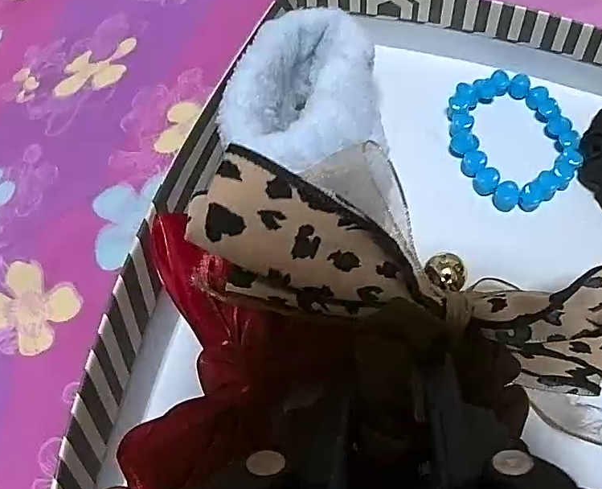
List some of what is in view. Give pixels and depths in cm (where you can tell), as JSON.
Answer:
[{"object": "fluffy white scrunchie", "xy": [307, 137], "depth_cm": 13.7}, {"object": "leopard-print bow", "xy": [299, 233], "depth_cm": 11.1}, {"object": "blue bead bracelet", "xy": [464, 149]}]

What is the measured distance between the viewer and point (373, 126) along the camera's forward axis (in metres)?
0.16

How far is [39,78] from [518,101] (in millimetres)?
257

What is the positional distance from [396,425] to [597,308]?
0.06 m

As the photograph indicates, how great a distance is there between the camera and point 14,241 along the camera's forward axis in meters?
0.19

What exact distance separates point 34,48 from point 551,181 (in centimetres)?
30.3

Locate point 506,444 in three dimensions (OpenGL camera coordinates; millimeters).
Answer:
(35, -35, -76)

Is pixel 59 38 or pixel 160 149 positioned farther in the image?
pixel 59 38

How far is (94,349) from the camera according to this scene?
0.12 m

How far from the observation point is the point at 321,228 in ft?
0.37

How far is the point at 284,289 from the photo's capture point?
0.12m

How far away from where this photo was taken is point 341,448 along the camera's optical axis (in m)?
0.08

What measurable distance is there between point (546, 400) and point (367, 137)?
10.1 cm

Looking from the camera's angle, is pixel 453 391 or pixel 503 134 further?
pixel 503 134

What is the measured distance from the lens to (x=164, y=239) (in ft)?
0.46

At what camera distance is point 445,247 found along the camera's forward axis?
0.546 feet

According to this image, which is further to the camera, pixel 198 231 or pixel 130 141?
pixel 130 141

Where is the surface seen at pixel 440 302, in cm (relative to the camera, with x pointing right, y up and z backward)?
(3.7, -1.5, -12.6)
